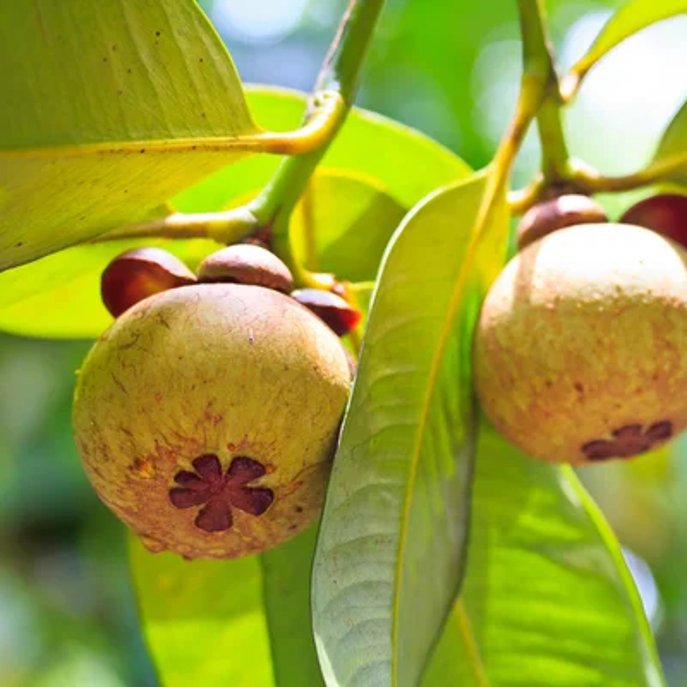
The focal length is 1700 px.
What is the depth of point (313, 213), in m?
0.476
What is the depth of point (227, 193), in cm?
48.2
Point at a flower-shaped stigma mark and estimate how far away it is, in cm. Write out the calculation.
Pixel: (220, 492)
Edge pixels: (170, 493), (270, 490)
Size in the image = √((270 − 170)² + (493 − 490)²) = 100 px
Real size ≈ 2.2 cm
Depth = focal length × real size ÷ size in the image = 1700 × 2.2 ÷ 100 = 37.4 cm
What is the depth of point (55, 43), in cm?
35.2
